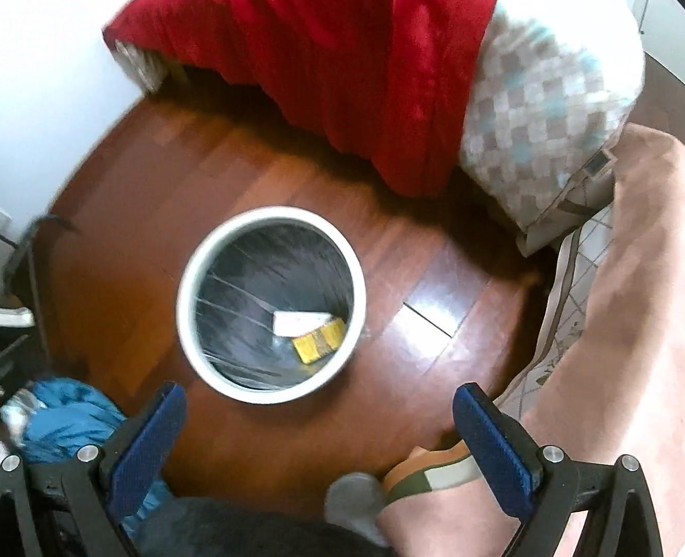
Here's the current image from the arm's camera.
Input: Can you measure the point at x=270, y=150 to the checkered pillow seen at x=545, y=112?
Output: 712 millimeters
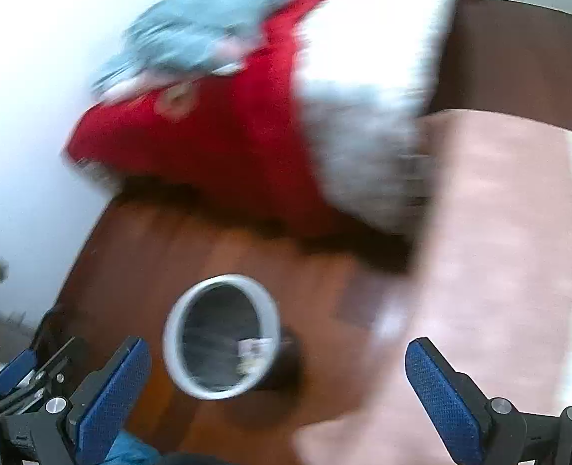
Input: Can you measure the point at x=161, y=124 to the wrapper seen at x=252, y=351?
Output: 669 millimeters
